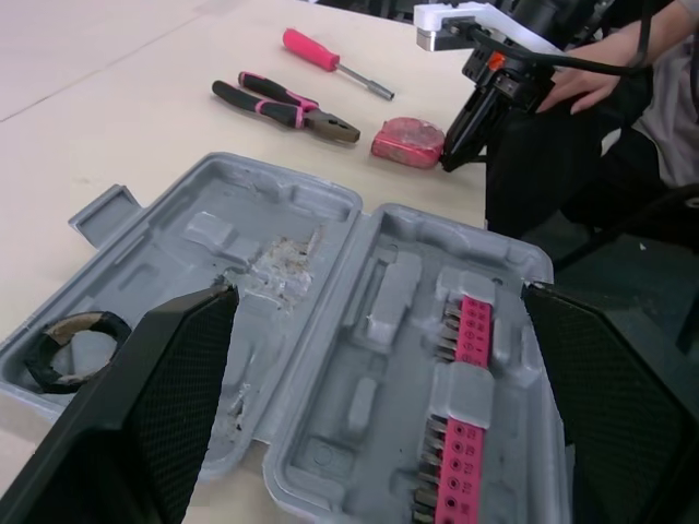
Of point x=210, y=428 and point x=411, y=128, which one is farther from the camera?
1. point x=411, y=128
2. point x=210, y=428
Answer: 1
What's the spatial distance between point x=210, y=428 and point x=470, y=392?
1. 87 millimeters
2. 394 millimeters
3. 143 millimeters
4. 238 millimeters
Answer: 3
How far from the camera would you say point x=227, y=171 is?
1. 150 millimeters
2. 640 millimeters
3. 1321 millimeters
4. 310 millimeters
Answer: 4
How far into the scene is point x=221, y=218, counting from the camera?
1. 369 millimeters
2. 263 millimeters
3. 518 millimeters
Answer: 2
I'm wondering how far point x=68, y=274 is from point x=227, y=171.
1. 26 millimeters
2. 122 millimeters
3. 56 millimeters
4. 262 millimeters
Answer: 2
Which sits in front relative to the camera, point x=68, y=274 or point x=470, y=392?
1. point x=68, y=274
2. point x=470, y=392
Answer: 2
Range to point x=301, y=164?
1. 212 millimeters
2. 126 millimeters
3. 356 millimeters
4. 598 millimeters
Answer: 3
